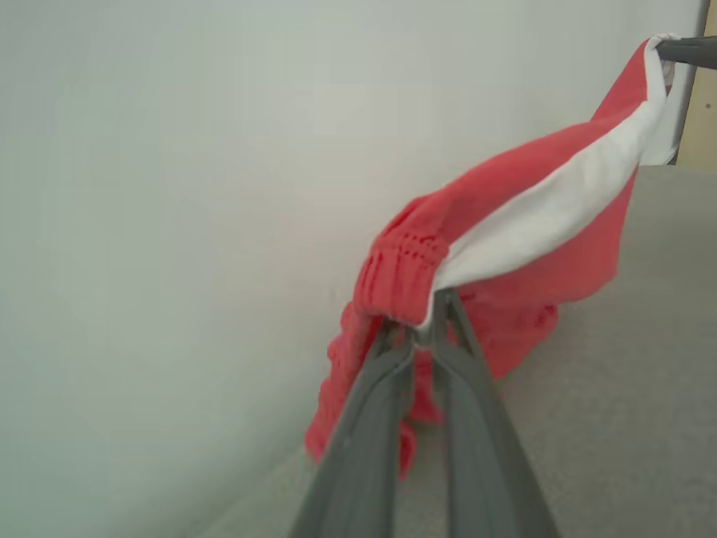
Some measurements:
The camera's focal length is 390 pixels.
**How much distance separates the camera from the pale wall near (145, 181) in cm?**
I'd say 27.1 cm.

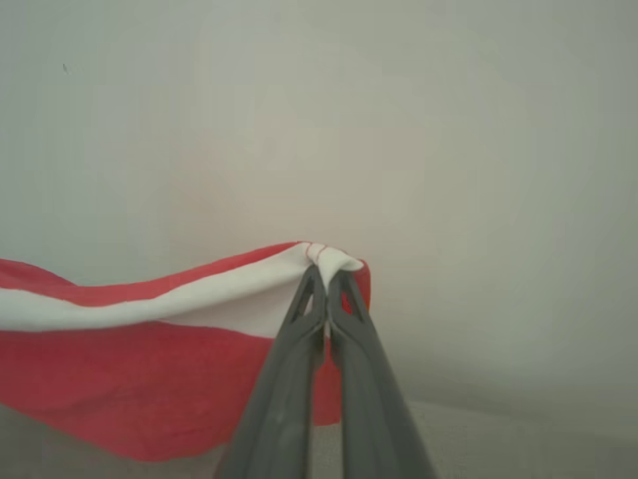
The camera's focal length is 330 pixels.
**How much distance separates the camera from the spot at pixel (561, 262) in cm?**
I'd say 26.6 cm.

